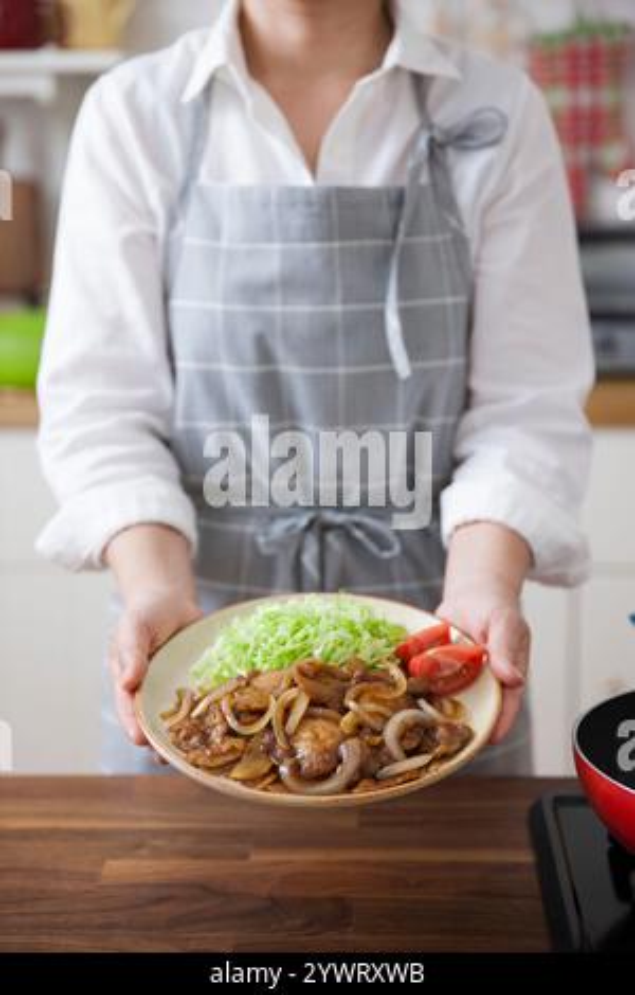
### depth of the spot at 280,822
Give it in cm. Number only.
145.7

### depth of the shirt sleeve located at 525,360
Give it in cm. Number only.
174.3

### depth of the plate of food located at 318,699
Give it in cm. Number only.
143.9

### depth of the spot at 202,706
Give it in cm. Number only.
142.1

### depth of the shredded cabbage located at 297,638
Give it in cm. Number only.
151.2

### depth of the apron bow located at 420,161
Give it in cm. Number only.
174.8

